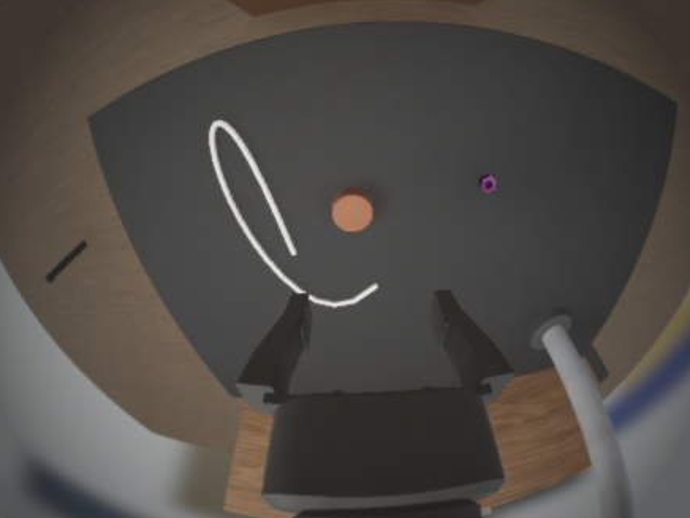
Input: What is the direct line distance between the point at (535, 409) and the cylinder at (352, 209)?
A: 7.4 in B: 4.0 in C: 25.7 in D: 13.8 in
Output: C
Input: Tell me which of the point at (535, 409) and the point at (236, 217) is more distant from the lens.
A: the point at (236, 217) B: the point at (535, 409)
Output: B
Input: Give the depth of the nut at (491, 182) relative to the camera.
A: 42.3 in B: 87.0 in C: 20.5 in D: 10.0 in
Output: D
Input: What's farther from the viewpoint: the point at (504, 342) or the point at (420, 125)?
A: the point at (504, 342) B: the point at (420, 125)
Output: A
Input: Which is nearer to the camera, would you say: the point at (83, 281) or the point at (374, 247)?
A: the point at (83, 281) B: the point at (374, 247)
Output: B
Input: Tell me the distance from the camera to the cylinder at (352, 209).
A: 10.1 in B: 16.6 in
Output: A
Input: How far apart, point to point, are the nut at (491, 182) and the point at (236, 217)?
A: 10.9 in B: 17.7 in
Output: A
